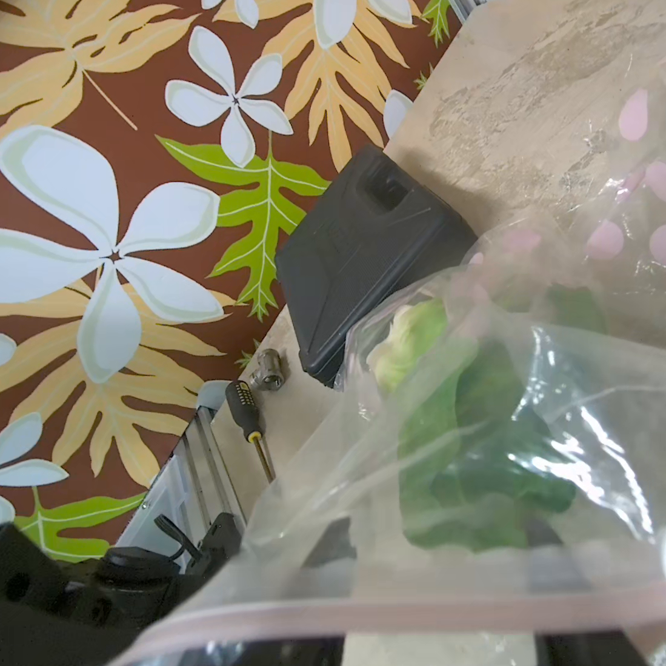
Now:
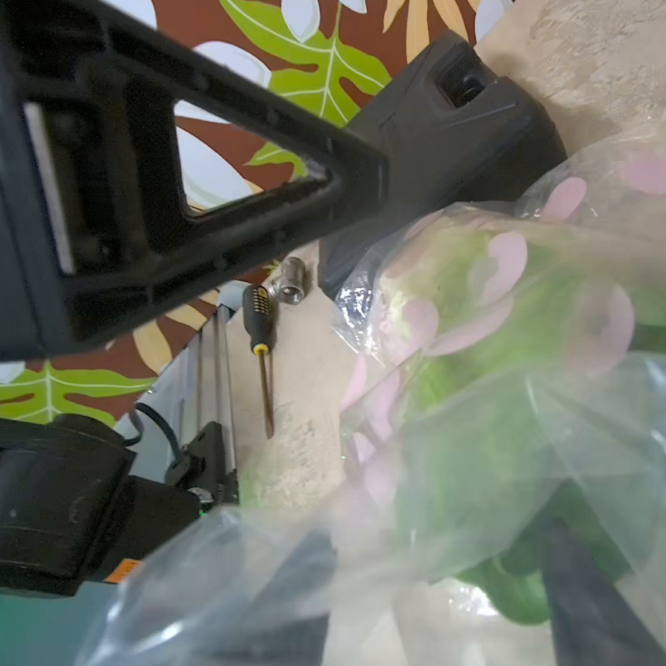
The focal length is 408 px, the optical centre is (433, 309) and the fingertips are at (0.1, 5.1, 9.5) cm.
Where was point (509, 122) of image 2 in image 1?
[429, 221]
